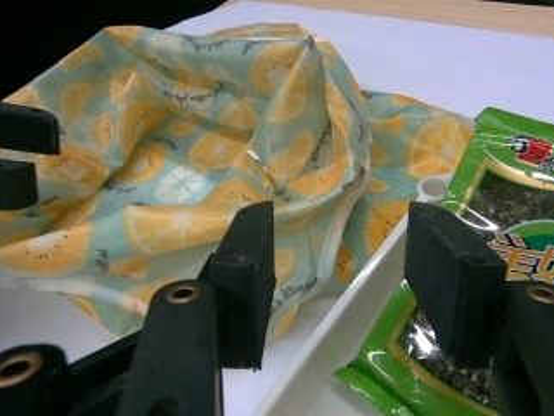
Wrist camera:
Which is closest to the camera between the spot at pixel (x=523, y=21) and the spot at pixel (x=528, y=71)?
Answer:
The spot at pixel (x=528, y=71) is the nearer one.
the spot at pixel (x=141, y=155) or the spot at pixel (x=438, y=245) nearer to camera
Answer:
The spot at pixel (x=438, y=245), by the look of it.
How far back from the lens is the spot at pixel (x=502, y=89)? [metres]
Answer:
Approximately 0.269 m.
What's the depth to the spot at pixel (x=7, y=238)? [metres]
Answer:
It's 0.265 m away.
Taking depth into account, what's the distance between the spot at pixel (x=523, y=21) and the spot at pixel (x=528, y=71)? [metres]
Answer:
0.115 m
What's the range from the camera to the spot at pixel (x=405, y=59)? [metres]
Answer:
The camera is 0.324 m from the spot at pixel (x=405, y=59).
